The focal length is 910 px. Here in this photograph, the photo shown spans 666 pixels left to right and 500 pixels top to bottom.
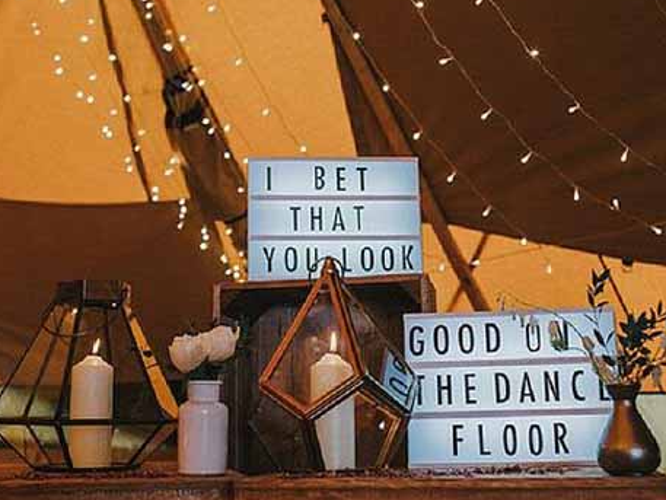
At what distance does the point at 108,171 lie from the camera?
296 cm

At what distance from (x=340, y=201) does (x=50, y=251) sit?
1669mm

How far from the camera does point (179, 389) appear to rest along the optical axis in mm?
1338

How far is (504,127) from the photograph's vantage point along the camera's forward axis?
2.64 m

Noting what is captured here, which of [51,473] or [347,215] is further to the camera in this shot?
[347,215]

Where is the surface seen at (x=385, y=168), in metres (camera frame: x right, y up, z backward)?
(0.09, 0.14, -1.54)

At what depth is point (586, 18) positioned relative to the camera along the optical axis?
2.16 metres

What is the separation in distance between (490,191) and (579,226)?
0.29m

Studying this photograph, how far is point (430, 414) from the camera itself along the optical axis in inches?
53.1

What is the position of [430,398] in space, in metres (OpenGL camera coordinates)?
(0.14, -0.22, -1.35)

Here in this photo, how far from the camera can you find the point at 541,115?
8.24ft

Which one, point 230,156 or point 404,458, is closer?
point 404,458

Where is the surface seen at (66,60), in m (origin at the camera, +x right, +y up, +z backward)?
(-0.83, 0.59, -2.82)

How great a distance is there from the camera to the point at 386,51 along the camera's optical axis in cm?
275

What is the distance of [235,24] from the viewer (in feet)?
9.31

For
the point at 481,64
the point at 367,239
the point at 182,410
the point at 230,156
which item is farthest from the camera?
the point at 230,156

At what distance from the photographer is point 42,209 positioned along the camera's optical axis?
9.41 feet

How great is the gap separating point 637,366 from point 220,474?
571 millimetres

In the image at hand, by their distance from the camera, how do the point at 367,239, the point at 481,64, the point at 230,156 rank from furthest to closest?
the point at 230,156
the point at 481,64
the point at 367,239

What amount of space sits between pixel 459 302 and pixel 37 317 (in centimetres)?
150

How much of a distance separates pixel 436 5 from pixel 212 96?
2.89 ft

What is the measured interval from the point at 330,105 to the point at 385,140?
0.23 metres

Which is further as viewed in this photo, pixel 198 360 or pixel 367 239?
pixel 367 239
